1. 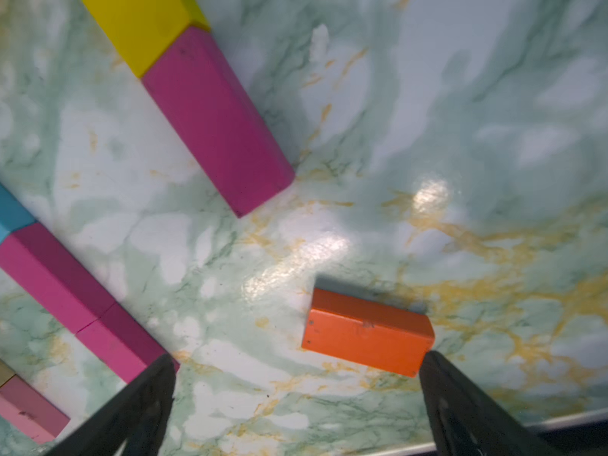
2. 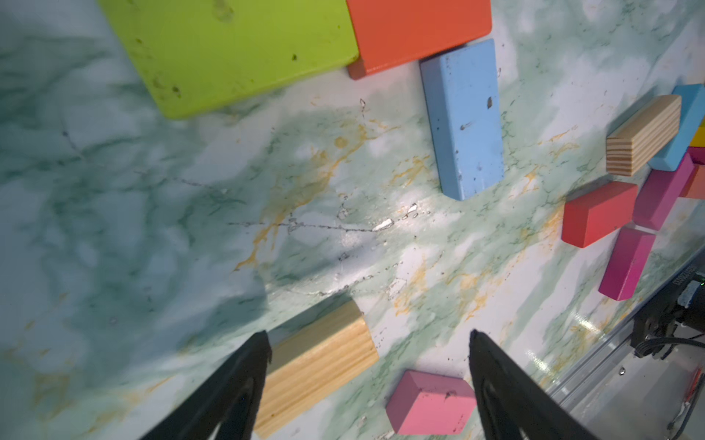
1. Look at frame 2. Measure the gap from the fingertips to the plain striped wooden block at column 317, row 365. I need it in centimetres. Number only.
3.0
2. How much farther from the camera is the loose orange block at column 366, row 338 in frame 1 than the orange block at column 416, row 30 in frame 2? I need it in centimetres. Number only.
3.8
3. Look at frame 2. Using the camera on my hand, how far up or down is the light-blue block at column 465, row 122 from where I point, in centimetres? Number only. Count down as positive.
-7.0
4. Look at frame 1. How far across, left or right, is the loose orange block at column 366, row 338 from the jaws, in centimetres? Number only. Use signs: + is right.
+3.6
